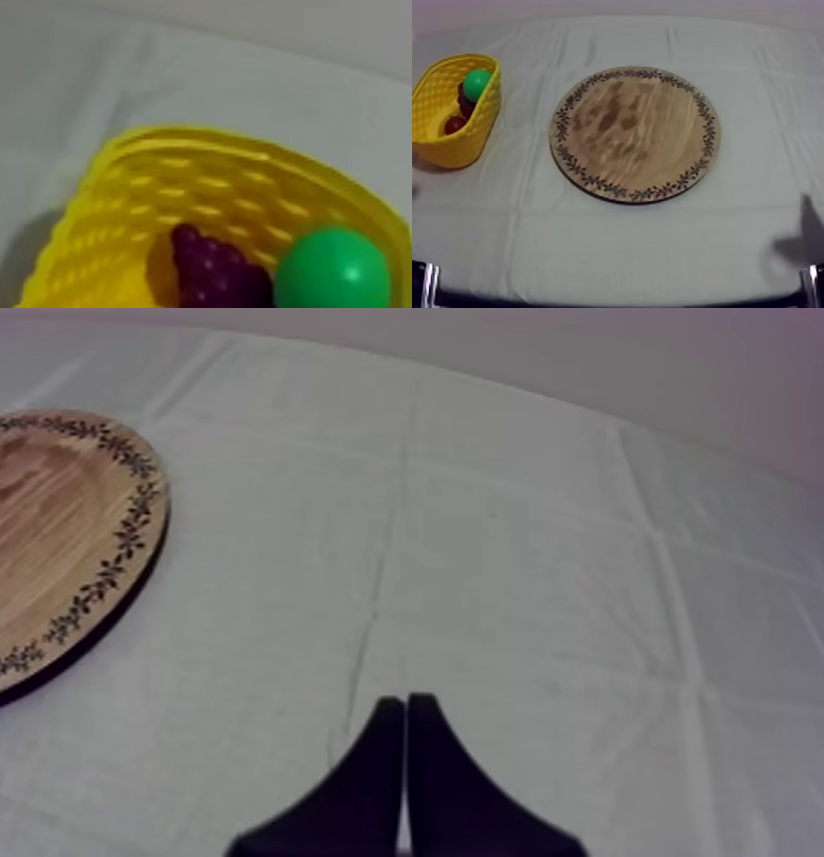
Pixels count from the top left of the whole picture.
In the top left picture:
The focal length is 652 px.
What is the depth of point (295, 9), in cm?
63.2
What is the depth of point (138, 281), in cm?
41.3
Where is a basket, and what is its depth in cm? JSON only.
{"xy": [96, 261], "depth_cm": 38.4}
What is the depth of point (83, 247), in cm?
36.1
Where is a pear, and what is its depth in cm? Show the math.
Location: (334, 287)
Endpoints: (275, 288), (391, 288)
Size in pixels = 391 - 275 = 116 px
True size ≈ 6.5 cm
Depth = focal length × true size / size in pixels = 652 × 6.5 / 116 = 36.5 cm
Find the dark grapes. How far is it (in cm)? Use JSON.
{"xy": [218, 295], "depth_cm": 37.5}
